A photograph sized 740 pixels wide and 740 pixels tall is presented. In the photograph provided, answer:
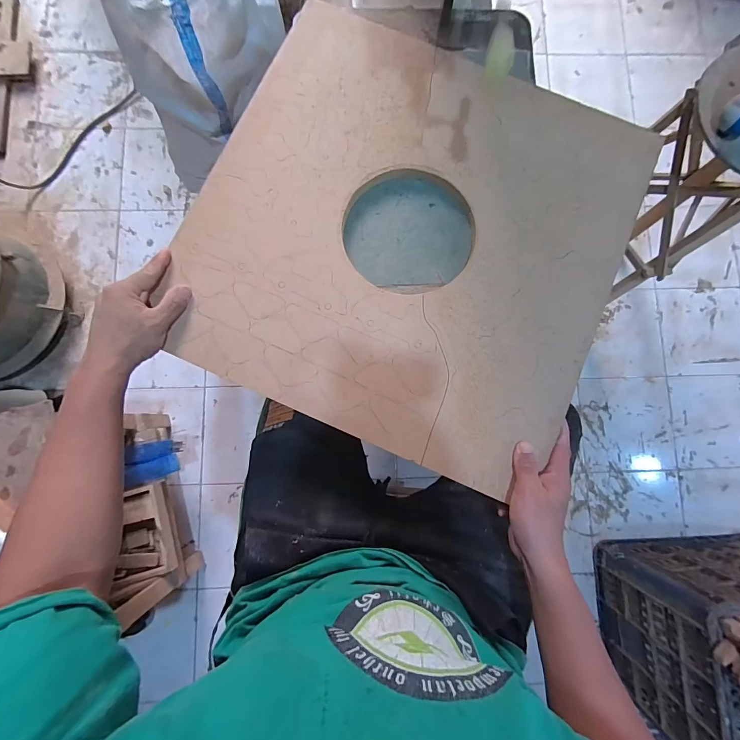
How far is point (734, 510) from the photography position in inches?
42.38

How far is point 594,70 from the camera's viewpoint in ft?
4.32

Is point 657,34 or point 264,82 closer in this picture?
point 264,82

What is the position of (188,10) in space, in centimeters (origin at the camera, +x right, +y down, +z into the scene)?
(-25.8, -51.1, 53.2)

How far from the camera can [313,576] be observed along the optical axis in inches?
18.13

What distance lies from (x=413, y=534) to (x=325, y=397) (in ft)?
0.76

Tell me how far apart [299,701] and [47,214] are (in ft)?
5.14

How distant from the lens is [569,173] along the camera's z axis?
0.49 m

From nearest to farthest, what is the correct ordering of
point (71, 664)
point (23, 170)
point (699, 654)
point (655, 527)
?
1. point (71, 664)
2. point (699, 654)
3. point (655, 527)
4. point (23, 170)

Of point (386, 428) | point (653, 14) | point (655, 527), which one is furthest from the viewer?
point (653, 14)

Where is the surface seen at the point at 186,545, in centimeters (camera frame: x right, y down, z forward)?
(-53.9, 52.1, 107.9)

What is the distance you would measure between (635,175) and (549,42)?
1.31m

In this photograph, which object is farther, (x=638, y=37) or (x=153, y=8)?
(x=638, y=37)

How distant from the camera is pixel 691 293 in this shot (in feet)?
3.85

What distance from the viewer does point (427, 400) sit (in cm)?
44.2

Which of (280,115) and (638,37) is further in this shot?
(638,37)

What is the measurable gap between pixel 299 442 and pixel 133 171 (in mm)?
1227

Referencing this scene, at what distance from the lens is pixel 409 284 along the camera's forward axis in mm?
488

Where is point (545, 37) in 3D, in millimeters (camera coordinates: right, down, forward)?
(655, -1234, 1328)

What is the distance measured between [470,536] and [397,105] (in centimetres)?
61.3

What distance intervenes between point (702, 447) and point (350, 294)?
130.9 centimetres

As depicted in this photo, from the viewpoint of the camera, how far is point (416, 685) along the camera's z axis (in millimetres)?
250

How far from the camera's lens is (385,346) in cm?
45.3
